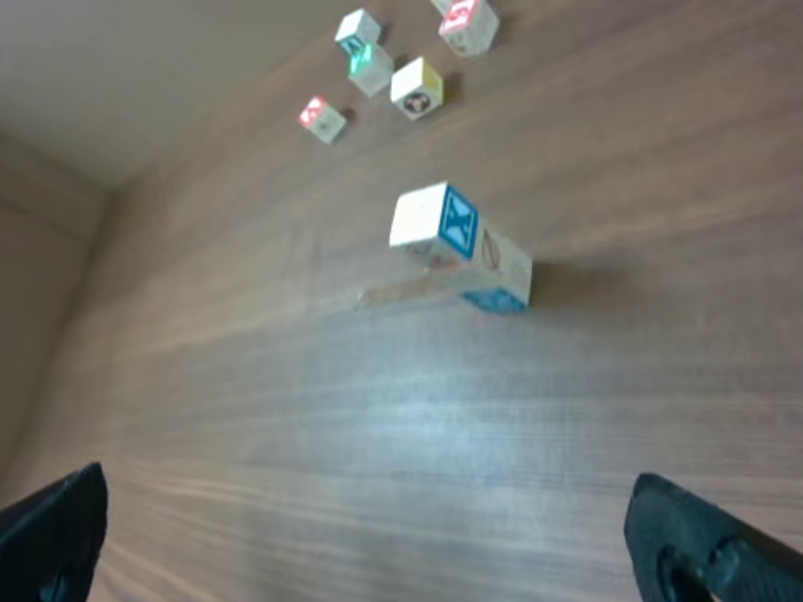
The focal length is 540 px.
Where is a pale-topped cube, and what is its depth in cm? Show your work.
Position in the image: (417, 92)
Opposite edges: (401, 68), (432, 110)
Size in pixels = √((432 - 401)² + (110 - 68)²) = 52 px
Actual size ≈ 4.0 cm
Depth = focal length × actual size / size in pixels = 540 × 4.0 / 52 = 41.5 cm
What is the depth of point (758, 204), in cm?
24.2
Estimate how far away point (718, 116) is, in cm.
27.0
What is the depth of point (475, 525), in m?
0.277
